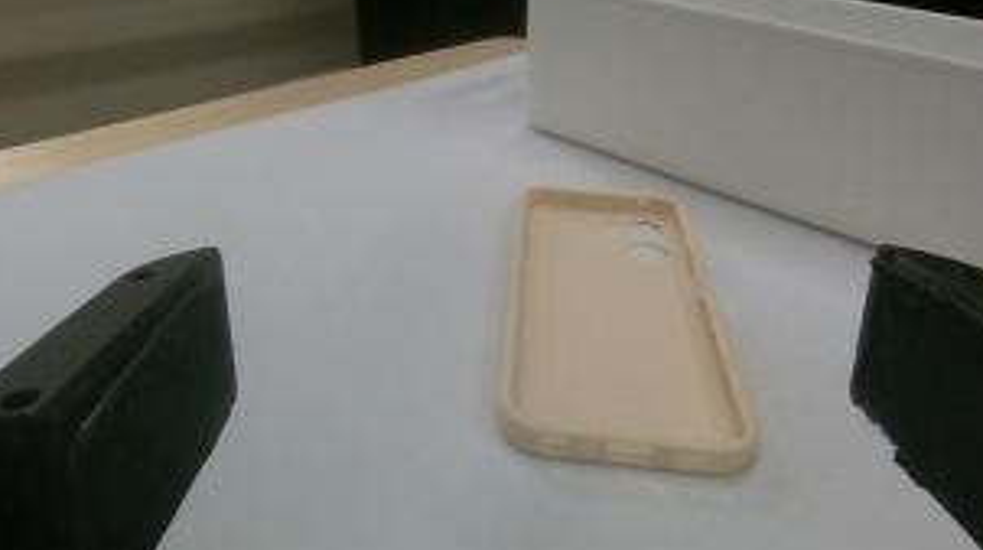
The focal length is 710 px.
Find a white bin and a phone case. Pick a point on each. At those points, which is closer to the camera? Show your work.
White bin: pixel (883, 118), depth: about 30.4 cm
Phone case: pixel (623, 395), depth: about 24.2 cm
Depths: 24.2 < 30.4
Answer: phone case
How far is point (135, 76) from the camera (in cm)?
147.7
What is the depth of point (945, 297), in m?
0.078
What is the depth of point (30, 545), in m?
0.060
